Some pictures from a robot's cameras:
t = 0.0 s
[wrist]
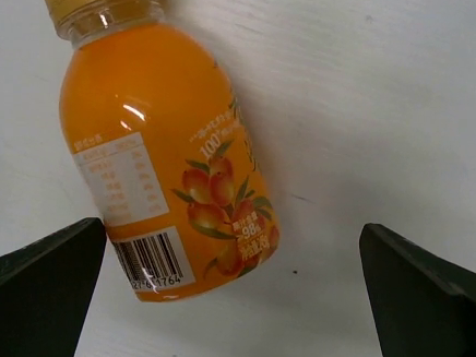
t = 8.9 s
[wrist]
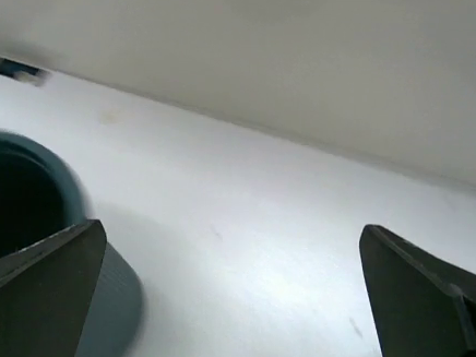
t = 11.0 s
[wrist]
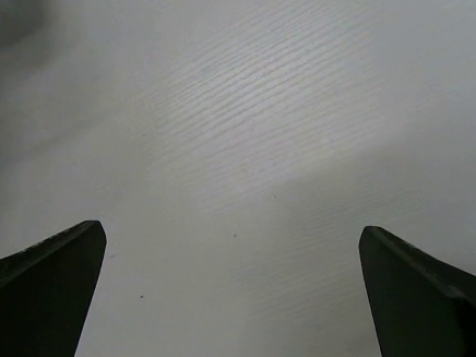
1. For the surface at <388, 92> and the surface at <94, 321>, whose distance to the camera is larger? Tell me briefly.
I think the surface at <94, 321>.
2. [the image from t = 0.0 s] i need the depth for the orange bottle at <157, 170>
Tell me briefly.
13.6 cm.
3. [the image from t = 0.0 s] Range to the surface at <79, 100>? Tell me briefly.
Roughly 13.7 cm.
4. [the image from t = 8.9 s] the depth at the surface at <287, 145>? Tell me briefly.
I'd estimate 60.9 cm.
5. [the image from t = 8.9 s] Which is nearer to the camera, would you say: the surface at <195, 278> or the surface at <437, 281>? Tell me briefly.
The surface at <437, 281> is closest.
